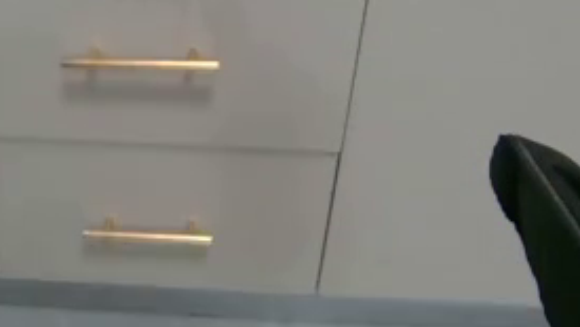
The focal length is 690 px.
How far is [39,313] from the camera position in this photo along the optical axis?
0.924 m

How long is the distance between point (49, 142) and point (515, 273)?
0.608 meters

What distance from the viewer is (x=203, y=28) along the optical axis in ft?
2.186

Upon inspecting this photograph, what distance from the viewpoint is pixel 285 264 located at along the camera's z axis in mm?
895

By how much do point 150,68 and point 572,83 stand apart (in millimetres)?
428

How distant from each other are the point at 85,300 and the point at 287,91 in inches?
17.30

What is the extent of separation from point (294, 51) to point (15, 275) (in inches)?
19.26

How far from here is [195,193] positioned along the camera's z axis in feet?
2.635

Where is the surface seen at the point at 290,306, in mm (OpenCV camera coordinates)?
(-5, 200, 965)

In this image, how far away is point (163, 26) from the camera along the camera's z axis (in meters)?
0.660

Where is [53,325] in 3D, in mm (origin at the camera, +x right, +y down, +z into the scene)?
(-327, 225, 911)

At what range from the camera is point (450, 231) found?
0.877m

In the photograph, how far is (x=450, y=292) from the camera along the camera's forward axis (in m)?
0.953

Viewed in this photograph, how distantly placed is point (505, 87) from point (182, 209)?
37.9 centimetres

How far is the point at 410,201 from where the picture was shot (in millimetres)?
837

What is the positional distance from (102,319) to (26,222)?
7.60 inches

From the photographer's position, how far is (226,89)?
71.4cm

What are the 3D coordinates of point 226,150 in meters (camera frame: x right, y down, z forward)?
(-0.074, -0.014, 0.767)
